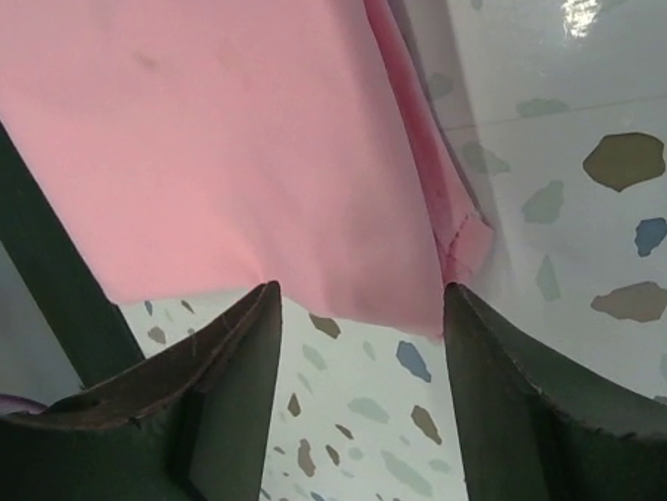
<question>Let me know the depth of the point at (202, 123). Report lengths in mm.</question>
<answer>approx. 188 mm</answer>
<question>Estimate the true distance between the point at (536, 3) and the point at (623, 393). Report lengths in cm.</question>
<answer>approx. 9.3 cm</answer>
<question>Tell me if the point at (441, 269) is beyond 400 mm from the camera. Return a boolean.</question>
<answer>false</answer>
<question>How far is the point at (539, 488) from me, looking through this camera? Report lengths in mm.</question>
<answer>approx. 67 mm</answer>
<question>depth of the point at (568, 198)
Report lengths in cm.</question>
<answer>approx. 14.9 cm</answer>
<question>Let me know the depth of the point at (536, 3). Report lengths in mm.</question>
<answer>approx. 130 mm</answer>
